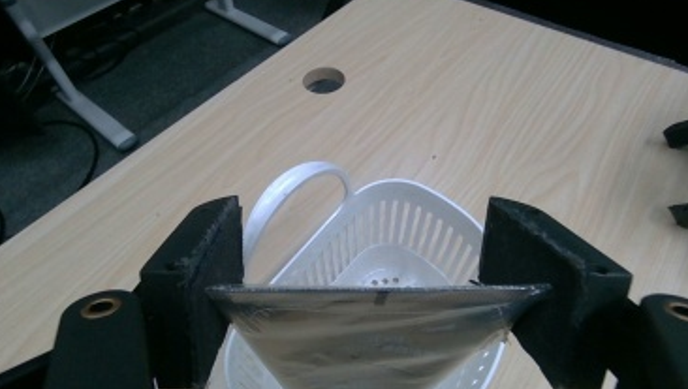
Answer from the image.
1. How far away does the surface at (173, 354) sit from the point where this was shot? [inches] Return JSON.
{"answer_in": 2.7}
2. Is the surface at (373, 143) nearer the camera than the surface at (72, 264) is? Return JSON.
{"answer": false}
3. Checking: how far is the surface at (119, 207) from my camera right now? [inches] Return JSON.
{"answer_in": 14.9}
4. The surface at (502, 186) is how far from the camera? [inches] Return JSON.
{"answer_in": 15.1}
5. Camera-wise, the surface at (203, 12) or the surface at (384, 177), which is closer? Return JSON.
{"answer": "surface at (384, 177)"}
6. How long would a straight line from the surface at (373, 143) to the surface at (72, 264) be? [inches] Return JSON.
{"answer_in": 11.7}
